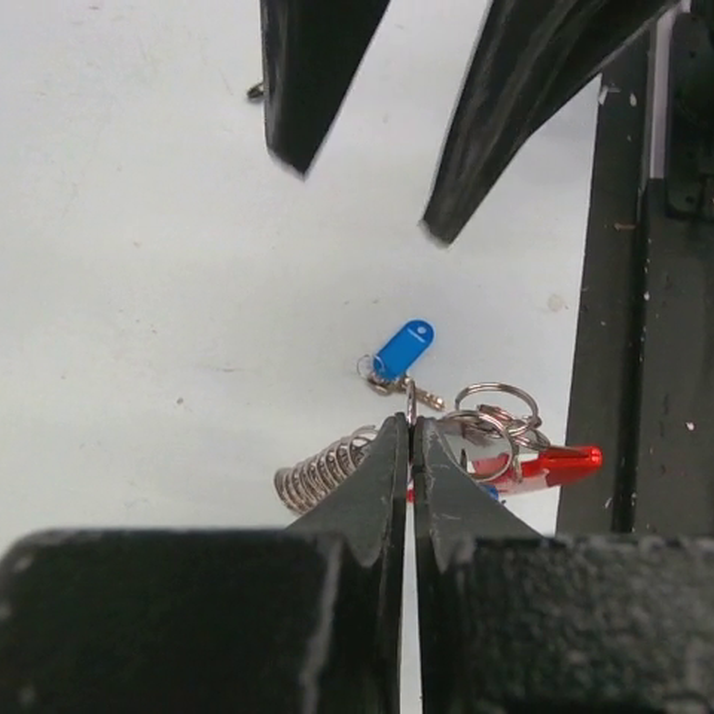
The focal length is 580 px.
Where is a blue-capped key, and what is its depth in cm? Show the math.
Location: (409, 342)
Edge pixels: (377, 377), (429, 324)
Size in the image = √((429 - 377)² + (377 - 324)²) = 74 px
True size ≈ 4.9 cm
Depth = focal length × true size / size in the image = 580 × 4.9 / 74 = 38.4 cm
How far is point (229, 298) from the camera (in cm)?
40.5
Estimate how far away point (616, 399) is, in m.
0.367
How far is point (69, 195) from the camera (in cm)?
44.8
